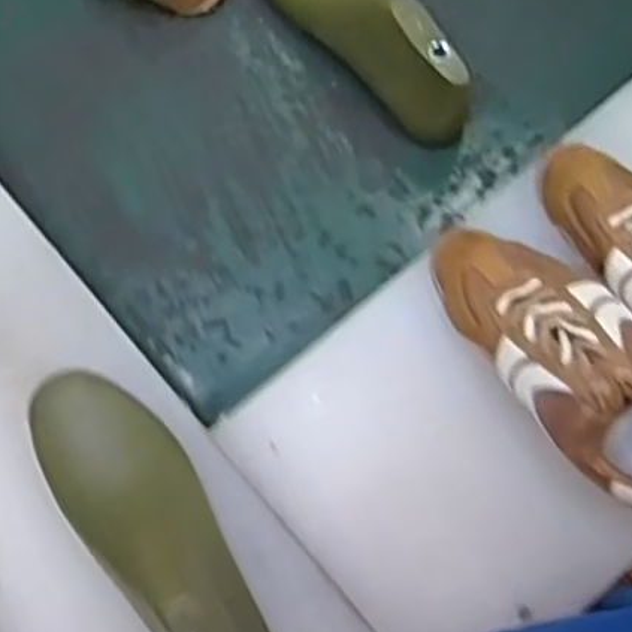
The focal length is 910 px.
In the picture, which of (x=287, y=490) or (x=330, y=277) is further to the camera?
(x=330, y=277)

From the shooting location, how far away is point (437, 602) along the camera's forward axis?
59.2cm

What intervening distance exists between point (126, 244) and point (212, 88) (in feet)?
0.47

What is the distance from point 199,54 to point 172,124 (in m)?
0.07

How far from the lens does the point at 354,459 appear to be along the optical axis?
0.61 metres

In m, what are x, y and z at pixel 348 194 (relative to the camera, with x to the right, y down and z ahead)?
(0.026, -0.095, 0.708)

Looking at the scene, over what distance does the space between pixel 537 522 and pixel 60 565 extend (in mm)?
311

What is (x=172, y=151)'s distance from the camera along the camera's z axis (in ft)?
2.30

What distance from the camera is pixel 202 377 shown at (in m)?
0.66

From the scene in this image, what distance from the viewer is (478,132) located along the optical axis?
73.5 cm

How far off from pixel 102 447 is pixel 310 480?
0.14 metres

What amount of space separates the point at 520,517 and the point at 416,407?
99 mm

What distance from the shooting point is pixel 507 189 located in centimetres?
71.2

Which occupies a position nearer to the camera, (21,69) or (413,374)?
(413,374)

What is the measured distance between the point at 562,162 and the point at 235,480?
0.32 m

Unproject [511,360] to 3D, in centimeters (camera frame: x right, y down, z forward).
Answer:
(12.6, 2.9, 59.2)

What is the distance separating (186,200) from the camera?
694mm

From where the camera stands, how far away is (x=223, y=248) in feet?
2.25

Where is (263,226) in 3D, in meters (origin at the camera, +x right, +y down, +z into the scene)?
(-0.040, -0.069, 0.695)

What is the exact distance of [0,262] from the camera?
629 millimetres

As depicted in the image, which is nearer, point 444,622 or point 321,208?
point 444,622
